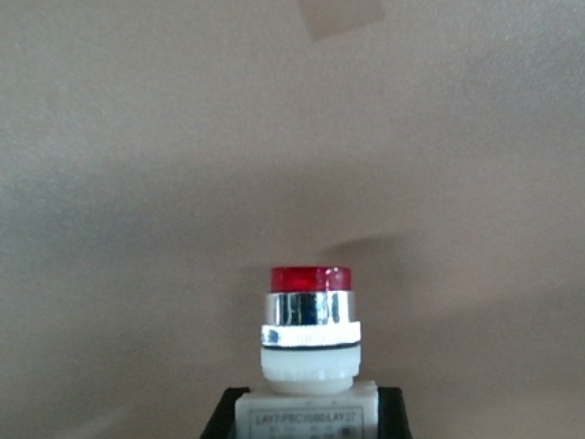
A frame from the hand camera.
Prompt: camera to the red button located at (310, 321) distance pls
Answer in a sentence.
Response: The camera is separated from the red button located at (310, 321) by 14 cm.

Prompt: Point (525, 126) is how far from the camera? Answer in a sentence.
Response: The camera is separated from point (525, 126) by 16 cm.

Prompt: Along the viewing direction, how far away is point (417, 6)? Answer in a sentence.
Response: The camera sees point (417, 6) at a depth of 16 cm.

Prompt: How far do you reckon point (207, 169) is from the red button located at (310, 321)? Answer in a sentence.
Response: The actual distance between point (207, 169) and the red button located at (310, 321) is close to 6 cm.

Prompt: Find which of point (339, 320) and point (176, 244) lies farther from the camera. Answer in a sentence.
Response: Given point (339, 320) and point (176, 244), the farther one from the lens is point (176, 244).

